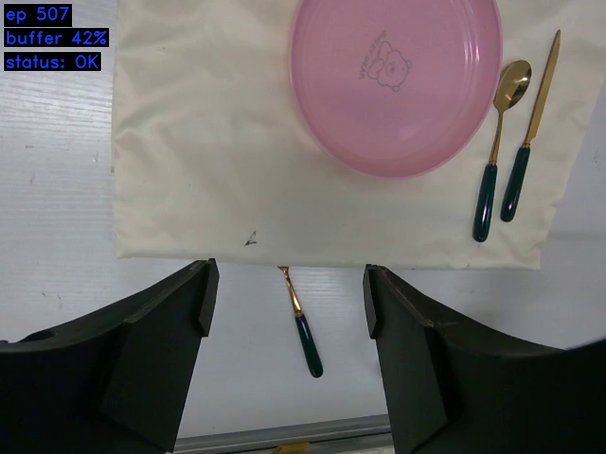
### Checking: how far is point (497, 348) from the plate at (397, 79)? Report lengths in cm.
31.6 cm.

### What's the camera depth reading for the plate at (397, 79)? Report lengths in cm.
33.6 cm.

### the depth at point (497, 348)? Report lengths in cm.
6.7 cm.

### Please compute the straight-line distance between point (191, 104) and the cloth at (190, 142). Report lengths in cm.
3.0 cm.

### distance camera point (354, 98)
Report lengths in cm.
33.1 cm.

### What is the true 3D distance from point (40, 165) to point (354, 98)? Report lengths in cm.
26.3 cm.

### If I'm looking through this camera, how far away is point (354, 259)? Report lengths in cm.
37.7 cm.

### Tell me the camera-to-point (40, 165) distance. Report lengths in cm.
28.7 cm.

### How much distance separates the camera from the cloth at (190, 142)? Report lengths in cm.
30.6 cm.

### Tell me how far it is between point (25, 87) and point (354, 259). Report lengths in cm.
30.9 cm.

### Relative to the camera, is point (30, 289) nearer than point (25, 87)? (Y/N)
N.

